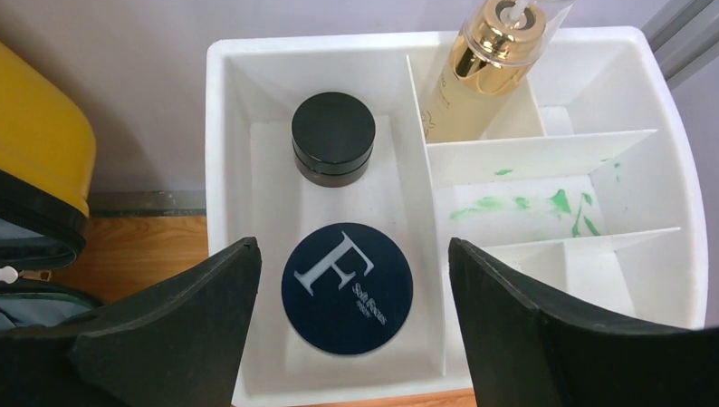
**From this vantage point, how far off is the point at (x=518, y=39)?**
Around 6.1 inches.

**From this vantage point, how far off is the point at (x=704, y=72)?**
Around 8.8 inches.

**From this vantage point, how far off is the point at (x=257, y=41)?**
Around 7.4 inches.

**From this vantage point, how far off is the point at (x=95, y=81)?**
Around 10.4 inches.

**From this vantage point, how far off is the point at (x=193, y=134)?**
Around 13.3 inches.

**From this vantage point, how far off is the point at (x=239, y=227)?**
Around 7.2 inches.

